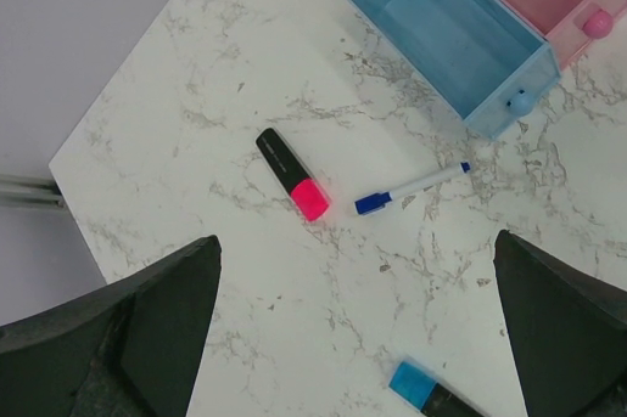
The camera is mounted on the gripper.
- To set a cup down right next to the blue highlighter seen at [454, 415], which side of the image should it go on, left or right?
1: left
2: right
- 2
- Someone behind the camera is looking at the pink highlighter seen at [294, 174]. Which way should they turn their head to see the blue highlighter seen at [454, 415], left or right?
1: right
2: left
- 1
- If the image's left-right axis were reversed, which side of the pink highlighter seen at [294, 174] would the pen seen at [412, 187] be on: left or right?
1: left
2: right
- 1
